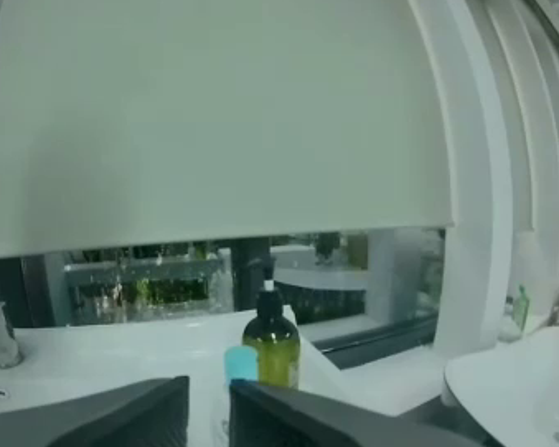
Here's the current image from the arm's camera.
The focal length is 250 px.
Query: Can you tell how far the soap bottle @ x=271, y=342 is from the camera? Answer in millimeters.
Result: 220
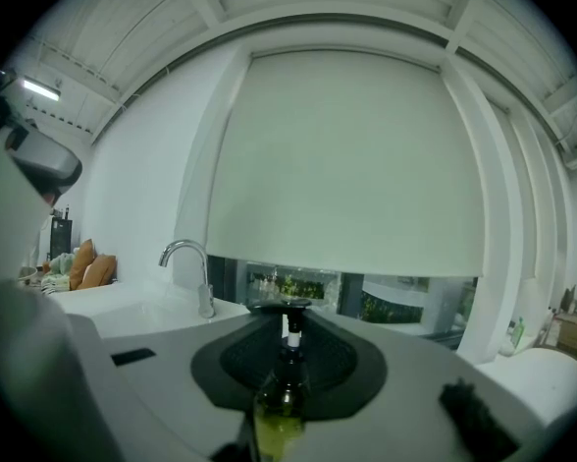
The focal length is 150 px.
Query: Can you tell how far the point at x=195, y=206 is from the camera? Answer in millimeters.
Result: 661
